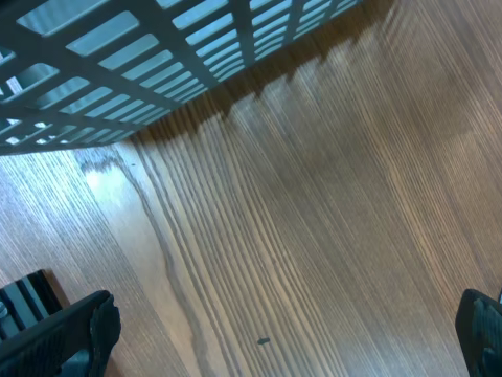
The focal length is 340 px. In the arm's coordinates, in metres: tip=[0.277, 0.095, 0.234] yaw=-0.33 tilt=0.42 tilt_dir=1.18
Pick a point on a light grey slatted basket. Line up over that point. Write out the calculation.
Light grey slatted basket: at (76, 68)
Going straight down, the gripper lands at: (280, 215)
Error right in the image ≈ -0.085 m
Error up in the image ≈ 0.081 m
Image right, in the arm's axes = (cos(yaw), sin(yaw)) = (cos(-0.33), sin(-0.33)) = (0.946, -0.324)
Image up, in the arm's axes = (-sin(yaw), cos(yaw)) = (0.324, 0.946)
Move = error right × image right + error up × image up = -0.085 × (0.946, -0.324) + 0.081 × (0.324, 0.946) = (-0.054, 0.104) m
Target = tip + move = (0.277, 0.095) + (-0.054, 0.104) = (0.223, 0.199) m
Length of the move = √((-0.054)² + 0.104²) = 0.117 m
Lined up already (within 0.02 m)? 0.117 ≥ 0.02, so no
